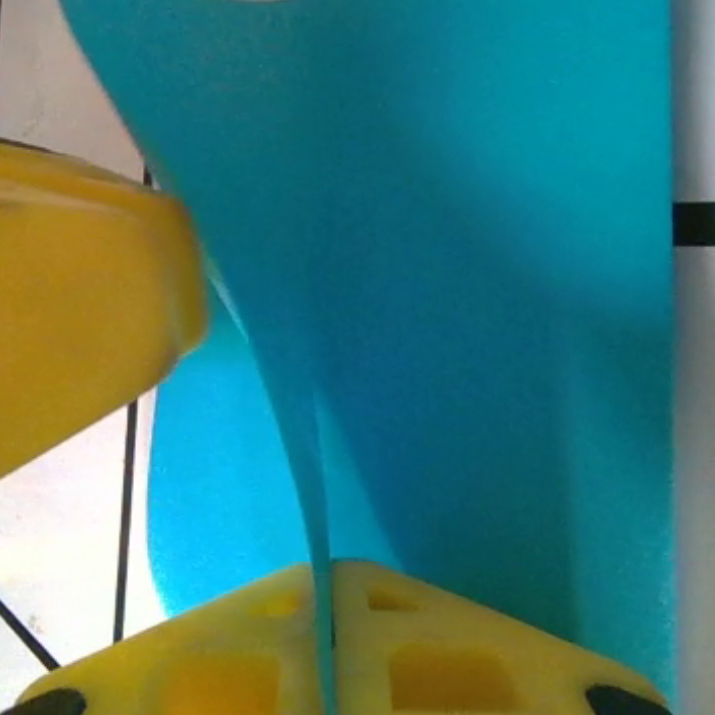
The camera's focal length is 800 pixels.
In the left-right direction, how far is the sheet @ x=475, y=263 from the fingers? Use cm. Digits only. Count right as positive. 1.6
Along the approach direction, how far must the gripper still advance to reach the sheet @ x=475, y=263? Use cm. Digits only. 1.3
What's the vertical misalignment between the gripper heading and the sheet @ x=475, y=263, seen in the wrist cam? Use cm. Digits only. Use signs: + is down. -3.8
